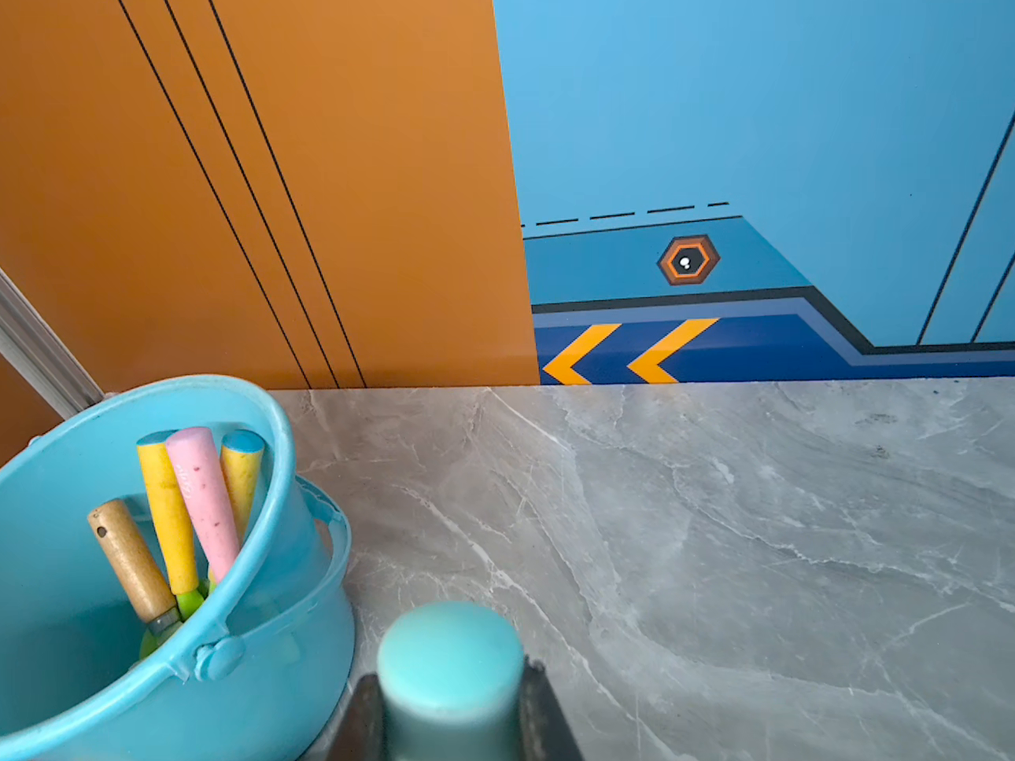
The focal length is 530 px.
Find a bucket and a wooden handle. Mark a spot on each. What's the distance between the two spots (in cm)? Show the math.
Bucket: pixel (3, 656), depth ~ 29.7 cm
Wooden handle: pixel (113, 524), depth ~ 34.2 cm
Difference across the image ~ 6.8 cm
Depth difference = 34.2 - 29.7 = 4.5 cm
Total distance = sqrt(difference across the image**2 + depth difference**2) = sqrt(6.8**2 + 4.5**2) = 8.2 cm
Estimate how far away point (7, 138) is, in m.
0.49
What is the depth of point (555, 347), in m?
0.53
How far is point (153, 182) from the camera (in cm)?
49.0
